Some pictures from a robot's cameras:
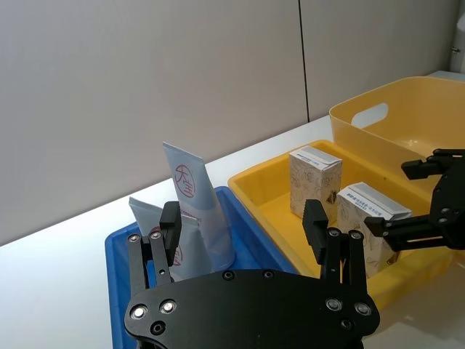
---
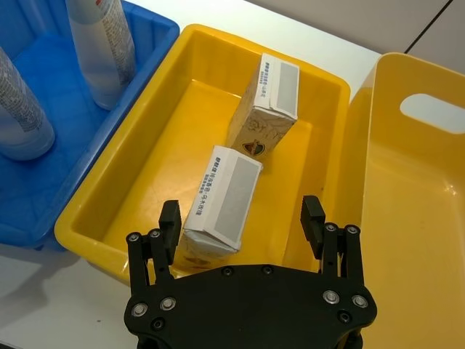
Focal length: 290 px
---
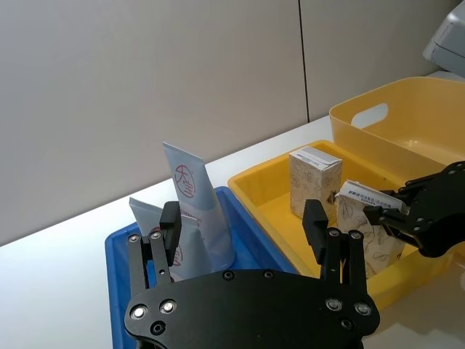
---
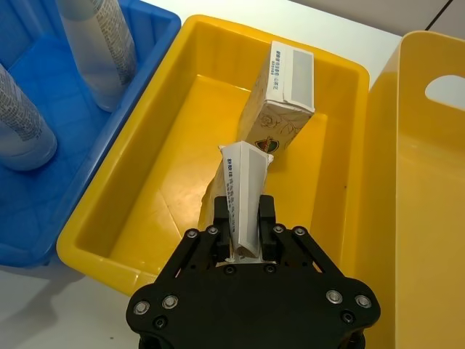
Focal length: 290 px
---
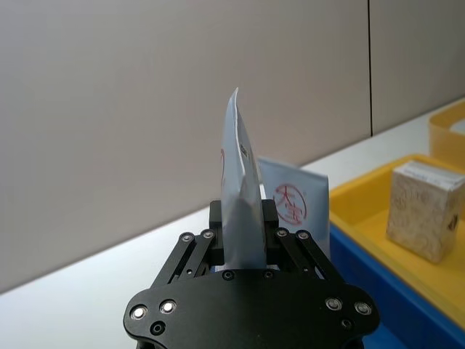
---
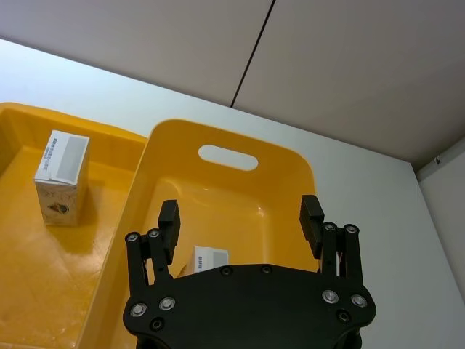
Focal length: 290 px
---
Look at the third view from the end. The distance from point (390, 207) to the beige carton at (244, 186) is 0.090 metres.
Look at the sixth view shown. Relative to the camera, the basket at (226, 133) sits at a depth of 0.347 metres.
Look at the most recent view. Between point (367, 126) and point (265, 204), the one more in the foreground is point (265, 204).
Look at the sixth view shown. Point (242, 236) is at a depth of 0.408 metres.
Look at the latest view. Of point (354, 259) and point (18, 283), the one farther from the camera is point (18, 283).
